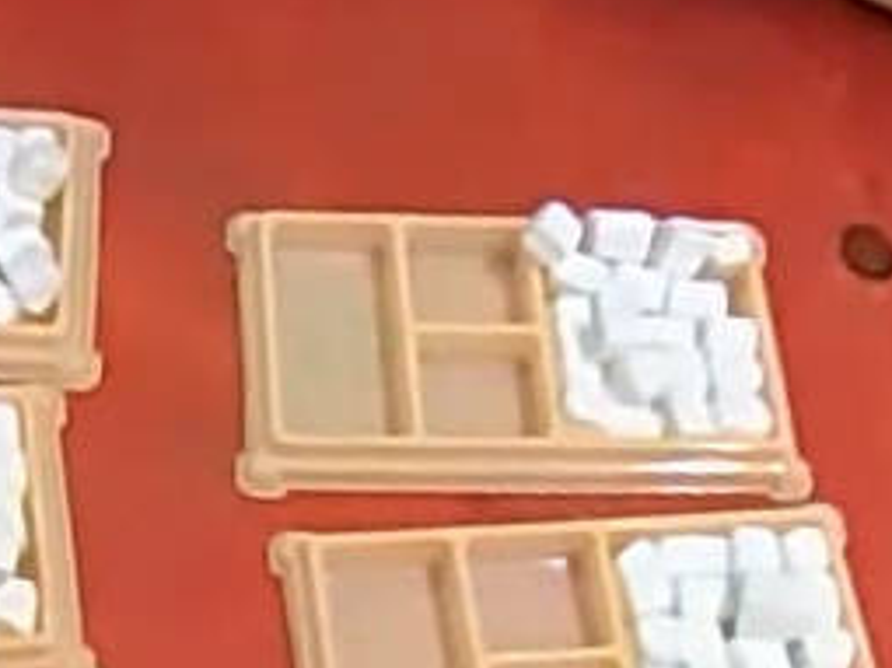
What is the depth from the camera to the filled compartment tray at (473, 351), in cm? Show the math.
Edge pixels: (238, 351), (778, 351)
Real size across the line of sight ≈ 13.4 cm
Apparent size = 778 - 238 = 540 px
Focal length ≈ 2010 px
Depth = focal length * real size / apparent size = 2010 * 13.4 / 540 = 49.9 cm
